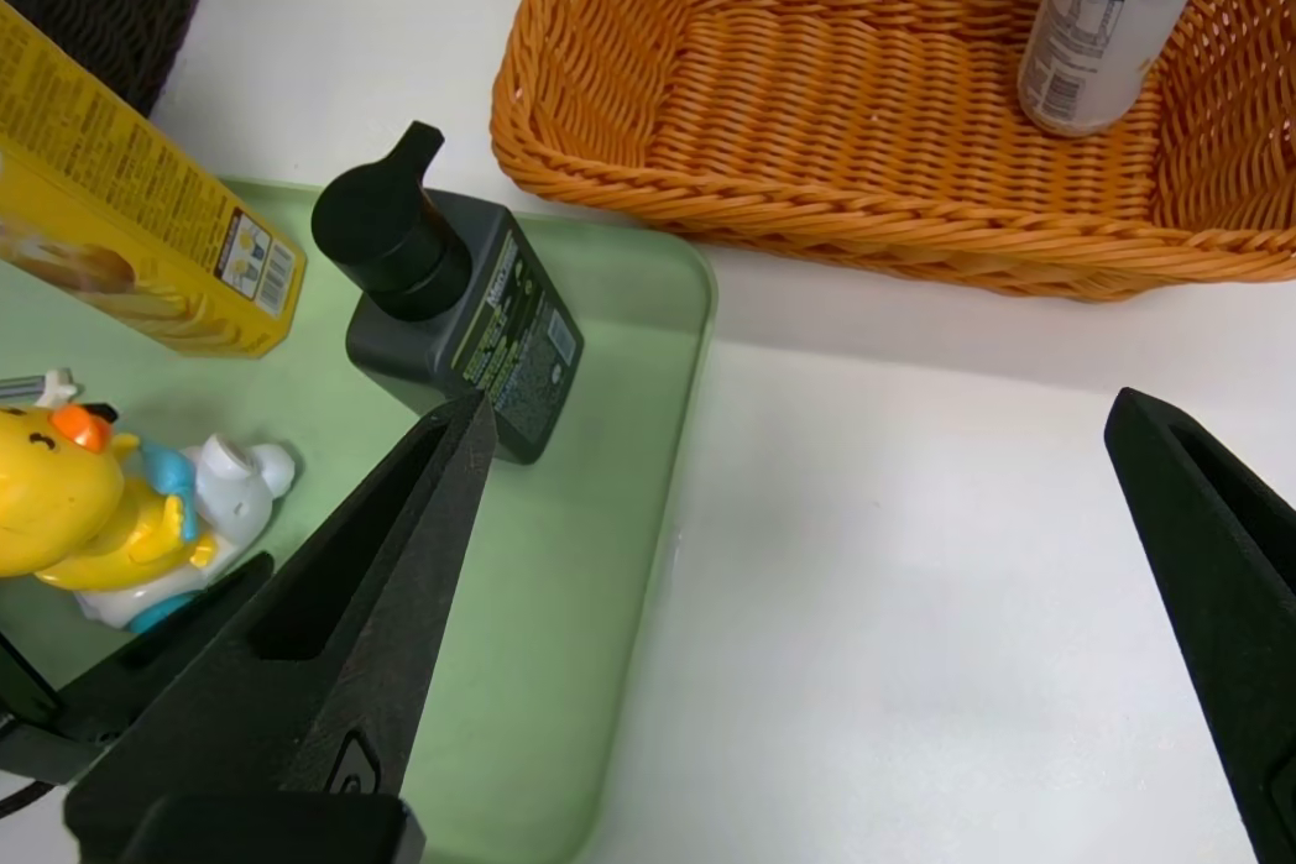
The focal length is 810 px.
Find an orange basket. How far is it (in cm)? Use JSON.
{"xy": [801, 127], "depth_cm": 36.9}
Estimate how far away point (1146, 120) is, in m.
0.35
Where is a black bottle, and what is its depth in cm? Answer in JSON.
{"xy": [460, 329], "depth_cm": 24.7}
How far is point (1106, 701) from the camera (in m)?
0.29
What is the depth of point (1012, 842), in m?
0.28
